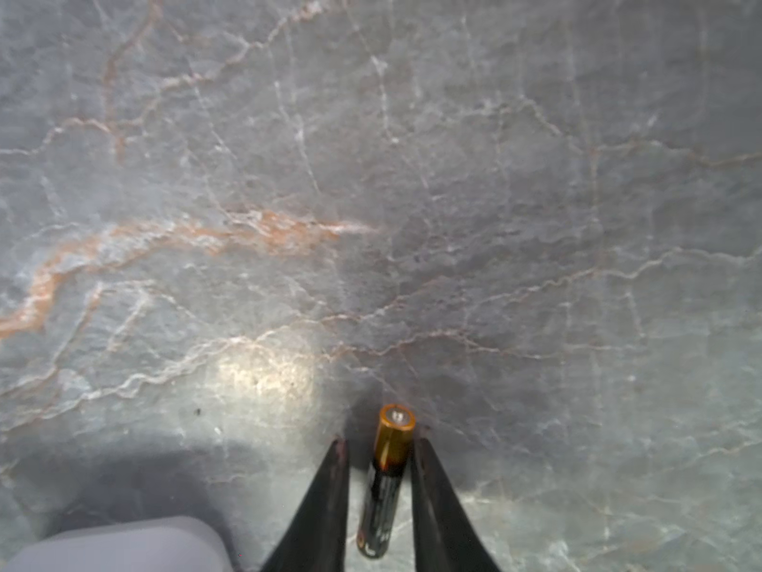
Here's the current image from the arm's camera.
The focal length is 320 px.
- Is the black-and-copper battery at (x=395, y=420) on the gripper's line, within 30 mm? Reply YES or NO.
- YES
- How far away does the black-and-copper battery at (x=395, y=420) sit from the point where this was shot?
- 90 mm
